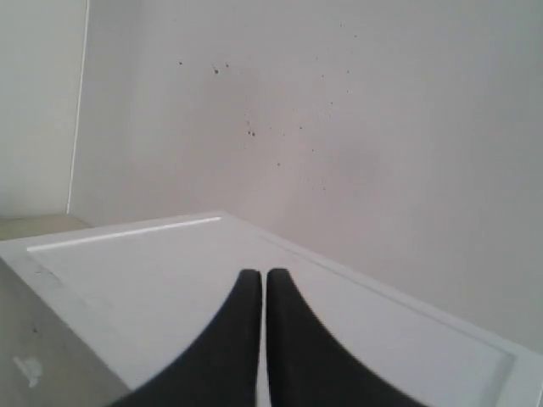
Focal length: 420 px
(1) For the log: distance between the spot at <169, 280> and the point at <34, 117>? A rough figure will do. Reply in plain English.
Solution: The vector from the spot at <169, 280> to the point at <34, 117> has a length of 81 cm.
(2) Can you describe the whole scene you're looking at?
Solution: My gripper is at the bottom of the view, in front of a large, flat, pale panel with a raised edge. Behind it is a plain, light wall with a few small dark specks. I don't see any small loose objects on the panel.
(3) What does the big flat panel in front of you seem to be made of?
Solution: It looks like a smooth, hard material such as plastic or painted metal, though I can't tell which.
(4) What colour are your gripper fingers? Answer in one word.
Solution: Black
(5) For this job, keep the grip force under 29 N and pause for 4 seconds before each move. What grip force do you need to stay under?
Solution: I need to stay under 29 N.
